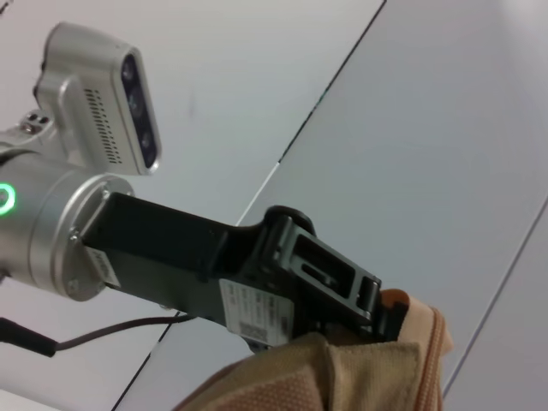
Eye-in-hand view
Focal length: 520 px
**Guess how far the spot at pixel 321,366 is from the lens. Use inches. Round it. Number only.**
7

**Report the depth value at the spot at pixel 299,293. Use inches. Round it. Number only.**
8

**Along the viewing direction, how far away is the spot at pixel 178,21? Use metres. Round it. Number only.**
0.67

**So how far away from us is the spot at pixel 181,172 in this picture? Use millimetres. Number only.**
719

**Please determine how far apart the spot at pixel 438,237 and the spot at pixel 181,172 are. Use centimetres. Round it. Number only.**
35

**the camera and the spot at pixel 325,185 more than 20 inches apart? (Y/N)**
Y

